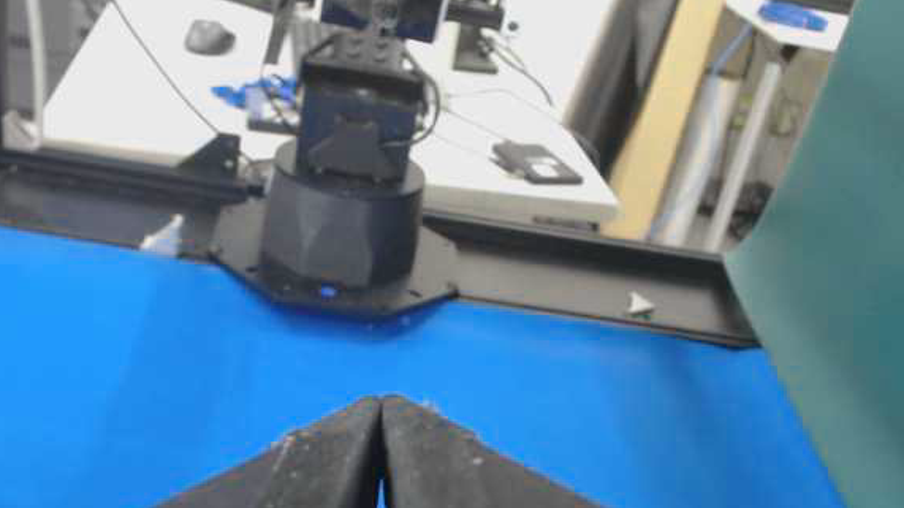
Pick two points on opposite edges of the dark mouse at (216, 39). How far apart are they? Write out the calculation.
True size ≈ 7.0 cm
Edge pixels: (185, 34), (235, 42)
Size in the image = √((235 - 185)² + (42 - 34)²) = 51 px
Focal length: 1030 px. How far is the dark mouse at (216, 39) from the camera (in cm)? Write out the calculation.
Depth = focal length × true size / size in the image = 1030 × 7.0 / 51 = 141.4 cm
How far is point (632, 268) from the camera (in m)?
0.951
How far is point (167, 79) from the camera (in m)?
1.259
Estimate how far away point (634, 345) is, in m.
0.812
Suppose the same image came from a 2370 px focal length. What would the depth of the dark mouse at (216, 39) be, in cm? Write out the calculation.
Depth = focal length × true size / size in the image = 2370 × 7.0 / 51 = 325.3 cm
